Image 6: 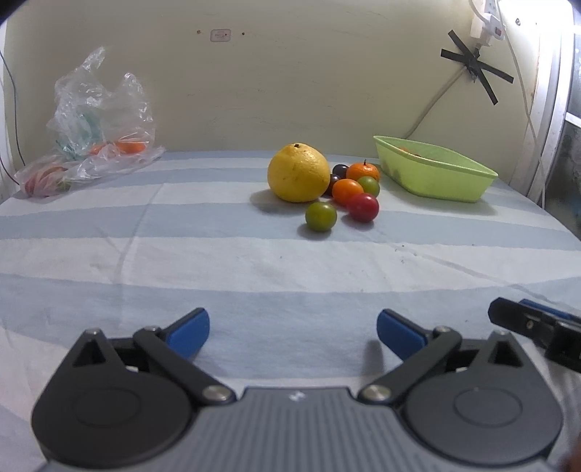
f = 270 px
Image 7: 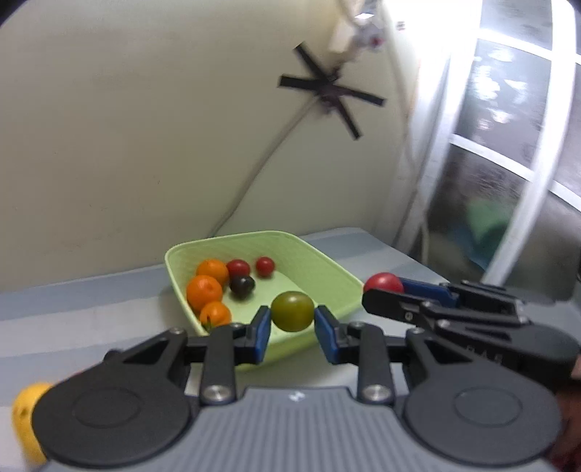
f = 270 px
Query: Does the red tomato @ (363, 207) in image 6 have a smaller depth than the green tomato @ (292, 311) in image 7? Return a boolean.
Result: false
